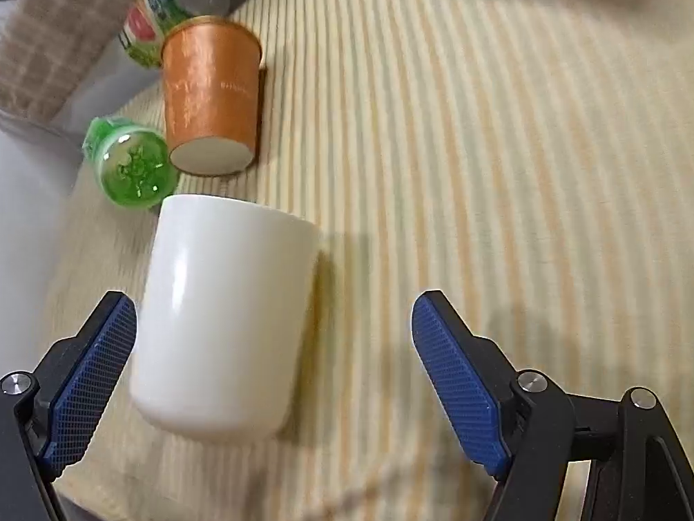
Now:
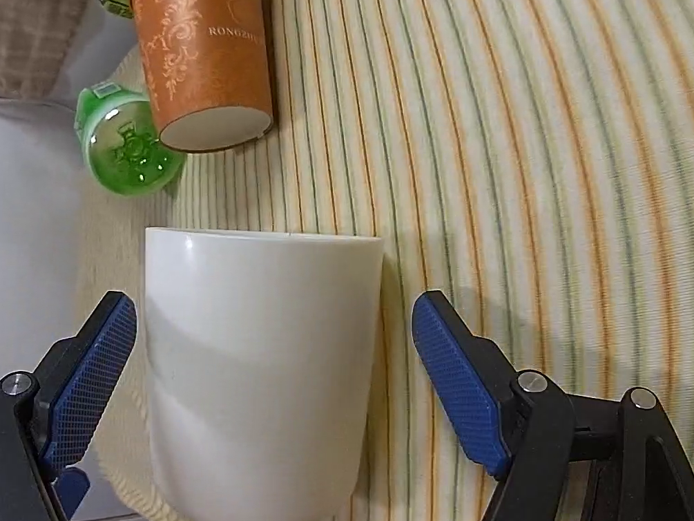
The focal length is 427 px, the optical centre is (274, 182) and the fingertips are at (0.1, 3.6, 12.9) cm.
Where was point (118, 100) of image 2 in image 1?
[129, 128]
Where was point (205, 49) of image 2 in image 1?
[215, 96]
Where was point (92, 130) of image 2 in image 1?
[107, 148]
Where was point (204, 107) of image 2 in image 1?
[209, 135]
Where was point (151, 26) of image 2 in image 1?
[178, 72]
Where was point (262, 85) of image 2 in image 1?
[250, 131]
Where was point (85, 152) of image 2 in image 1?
[98, 166]
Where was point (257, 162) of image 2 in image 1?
[236, 189]
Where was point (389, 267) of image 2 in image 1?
[323, 259]
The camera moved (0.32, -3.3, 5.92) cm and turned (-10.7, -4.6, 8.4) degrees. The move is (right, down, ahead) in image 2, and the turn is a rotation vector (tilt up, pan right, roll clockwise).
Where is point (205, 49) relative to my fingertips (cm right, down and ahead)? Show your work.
Match in image 1: (215, 96)
Lens distortion: too large to triangulate
Depth by eye ~ 16.5 cm
Right of the camera ~ -2.8 cm
Down from the camera ~ -5.4 cm
Offset = (right, down, depth) - fingertips = (-2.8, -5.4, 16.5) - (0.1, 3.6, 12.9) = (-2.9, -9.0, 3.6) cm
If I closed now, would that point be between the fingertips? no
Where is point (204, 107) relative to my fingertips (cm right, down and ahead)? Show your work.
Match in image 1: (209, 135)
Lens distortion: small
Without the rotation = (209, 135) rotated by (10.7, 4.6, -8.4) degrees = (230, 61)
Shift in y = 61 - 107 = -46 px
Pixels from centre = 61 - 182 = -121 px
Depth = (focal length * move down - pixels from centre * move ahead) / shift = (427 * (-3.3) - (-121) * 5.92) / (-46) = (-1409.1 - (-716.32)) / (-46) = -692.78 / (-46) = 15.1 cm
Right of the camera = (x - centre x) * depth / focal length = (204 - 274) * 15.1 / 427 = -2.5 cm
Down from the camera = (y - centre y) * depth / focal length = (107 - 182) * 15.1 / 427 = -2.7 cm
Offset = (right, down, depth) - fingertips = (-2.5, -2.7, 15.1) - (0.1, 3.6, 12.9) = (-2.6, -6.3, 2.2) cm
If I closed now, would that point be between the fingertips? no
